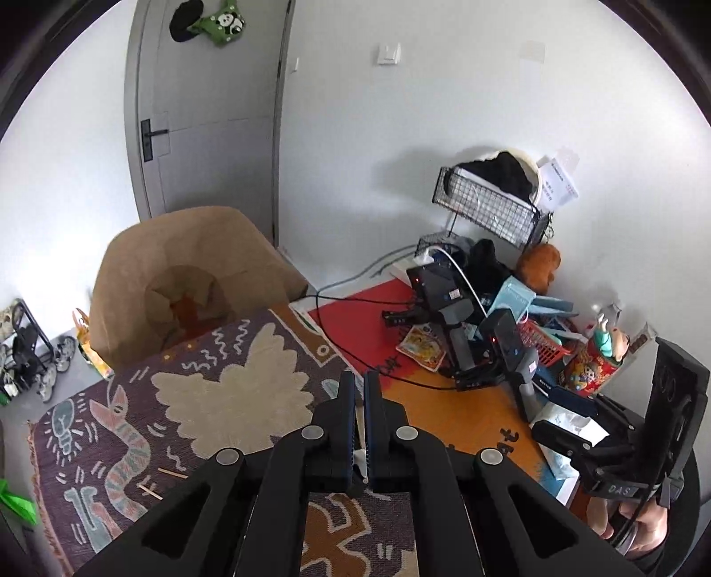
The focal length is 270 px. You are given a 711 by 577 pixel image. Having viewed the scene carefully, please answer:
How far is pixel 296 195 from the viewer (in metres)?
1.401

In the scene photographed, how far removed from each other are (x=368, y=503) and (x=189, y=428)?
0.284 meters

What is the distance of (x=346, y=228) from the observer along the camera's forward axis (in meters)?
1.156

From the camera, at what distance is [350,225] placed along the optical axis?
3.684 ft

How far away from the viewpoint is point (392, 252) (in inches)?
38.88

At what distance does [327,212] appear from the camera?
1232mm

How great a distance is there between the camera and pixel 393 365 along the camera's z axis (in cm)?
48.3

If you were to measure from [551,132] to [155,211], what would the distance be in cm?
170.4

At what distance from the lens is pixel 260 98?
109.7 centimetres

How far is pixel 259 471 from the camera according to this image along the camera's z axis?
0.062 m

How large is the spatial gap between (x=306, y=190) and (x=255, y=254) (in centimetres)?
90.4

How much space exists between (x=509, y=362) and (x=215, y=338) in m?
0.513

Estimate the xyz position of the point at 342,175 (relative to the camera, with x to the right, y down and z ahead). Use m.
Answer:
(-0.061, -0.552, 1.042)

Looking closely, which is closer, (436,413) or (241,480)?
(241,480)

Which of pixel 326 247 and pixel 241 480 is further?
pixel 326 247

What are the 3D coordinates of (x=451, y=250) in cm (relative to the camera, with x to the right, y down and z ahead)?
(20.7, -12.8, 56.8)

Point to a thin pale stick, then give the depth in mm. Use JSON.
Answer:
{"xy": [172, 472], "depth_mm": 272}

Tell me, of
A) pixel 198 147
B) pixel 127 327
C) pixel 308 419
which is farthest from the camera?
pixel 198 147
